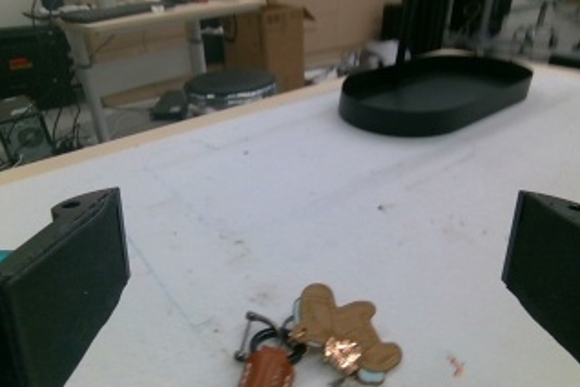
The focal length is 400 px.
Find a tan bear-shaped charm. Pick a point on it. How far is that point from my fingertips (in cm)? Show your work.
Where the fingertips would meet: pixel (309, 208), depth ~ 11.4 cm
Tan bear-shaped charm: pixel (332, 327), depth ~ 20.2 cm
Forward = object depth - fingertip depth = 20.2 - 11.4 = 8.8 cm
Right of the fingertips ~ 2.0 cm
Down from the fingertips ~ 6.7 cm
Distance = sqrt(forward**2 + right**2 + down**2) = sqrt(8.8**2 + 2.0**2 + 6.7**2) = 11.2 cm
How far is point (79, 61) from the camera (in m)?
1.672
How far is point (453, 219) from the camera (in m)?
0.295
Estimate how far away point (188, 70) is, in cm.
211.6
